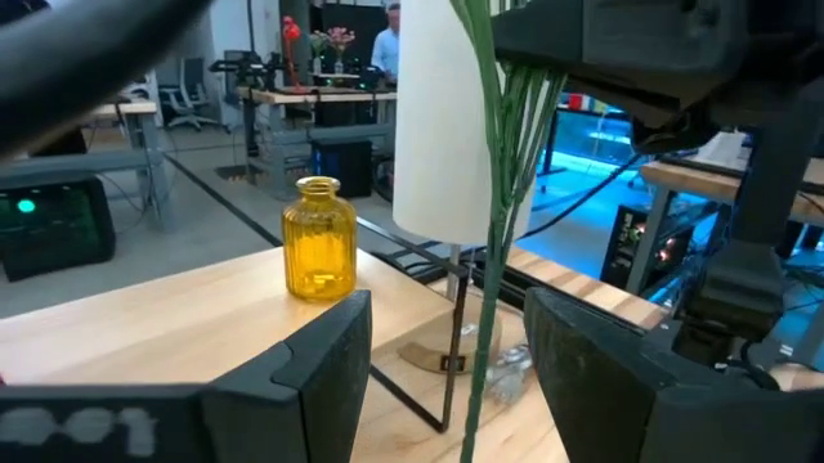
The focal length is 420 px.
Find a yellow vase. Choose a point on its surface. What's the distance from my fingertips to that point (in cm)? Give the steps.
Where the fingertips would meet: at (453, 308), depth ≈ 11.0 cm
Yellow vase: at (317, 241), depth ≈ 33.1 cm
Forward = object depth - fingertip depth = 33.1 - 11.0 = 22.1 cm
Right of the fingertips ≈ -8.7 cm
Down from the fingertips ≈ -1.4 cm
Distance = √(forward² + right² + down²) = √(22.1² + (-8.7)² + (-1.4)²) = 23.8 cm
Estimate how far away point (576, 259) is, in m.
2.681
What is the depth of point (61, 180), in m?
2.191
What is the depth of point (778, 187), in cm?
39.4
